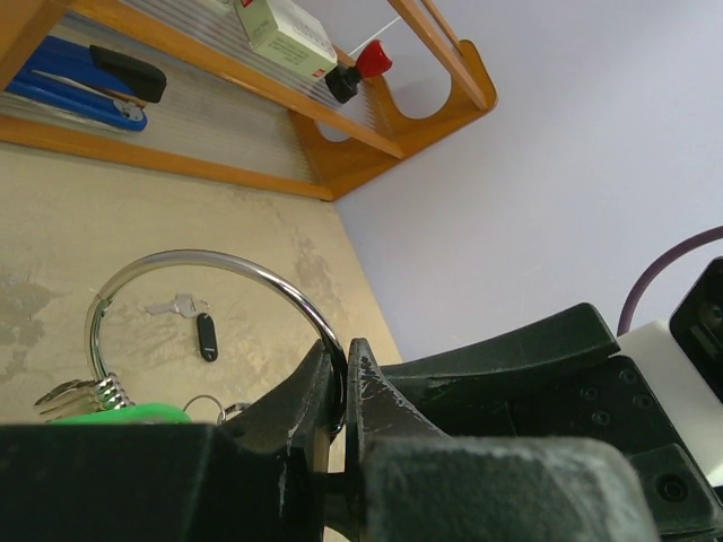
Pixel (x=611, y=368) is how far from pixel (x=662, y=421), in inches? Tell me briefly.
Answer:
distance from pixel (x=662, y=421) to pixel (x=611, y=368) is roughly 0.9in
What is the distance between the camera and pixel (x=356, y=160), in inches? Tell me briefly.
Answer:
The range from the camera to pixel (x=356, y=160) is 27.3in.
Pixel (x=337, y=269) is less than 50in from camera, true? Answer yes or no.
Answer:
yes
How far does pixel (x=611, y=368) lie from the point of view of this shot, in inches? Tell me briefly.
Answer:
The estimated depth of pixel (x=611, y=368) from the camera is 6.4in.
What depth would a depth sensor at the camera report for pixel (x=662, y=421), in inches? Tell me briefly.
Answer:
Measured from the camera, pixel (x=662, y=421) is 5.7in away.
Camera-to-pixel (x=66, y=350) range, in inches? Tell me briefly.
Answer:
The camera sees pixel (x=66, y=350) at a depth of 12.4in.
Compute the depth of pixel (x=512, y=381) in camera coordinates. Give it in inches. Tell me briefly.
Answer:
Pixel (x=512, y=381) is at a depth of 6.4in.
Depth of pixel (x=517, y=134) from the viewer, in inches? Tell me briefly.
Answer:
Measured from the camera, pixel (x=517, y=134) is 25.7in away.
